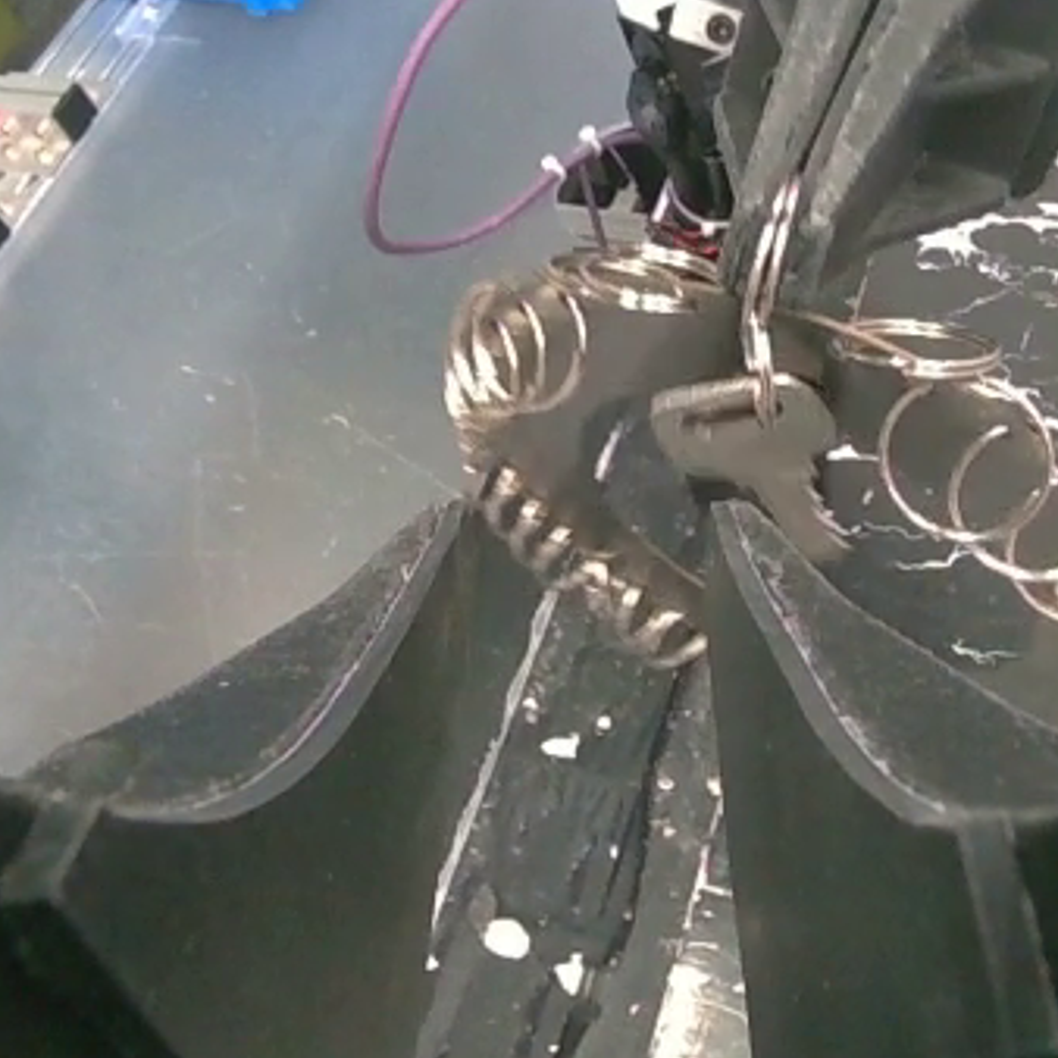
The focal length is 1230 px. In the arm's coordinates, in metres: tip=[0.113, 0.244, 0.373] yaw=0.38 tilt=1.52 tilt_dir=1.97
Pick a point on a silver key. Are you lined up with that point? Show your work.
Silver key: pixel (712, 436)
Going straight down, the gripper lands at: (795, 1037)
Error right in the picture ≈ 0.014 m, after correcting for the viewing angle (in raw pixels, the point is left of the landing spot)
Error up in the picture ≈ 0.025 m
Picture right, in the arm's axes = (cos(yaw), sin(yaw)) = (cos(0.38), sin(0.38)) = (0.929, 0.371)
Picture up, in the arm's axes = (-sin(yaw), cos(yaw)) = (-0.371, 0.929)
Move = error right × picture right + error up × picture up = 0.014 × (0.929, 0.371) + 0.025 × (-0.371, 0.929) = (0.004, 0.028) m
New position = tip + move = (0.113, 0.244) + (0.004, 0.028) = (0.117, 0.272) m
Length of the move = √(0.004² + 0.028²) = 0.028 m
Lined up (within 0.02 m)? 0.028 ≥ 0.02, so no
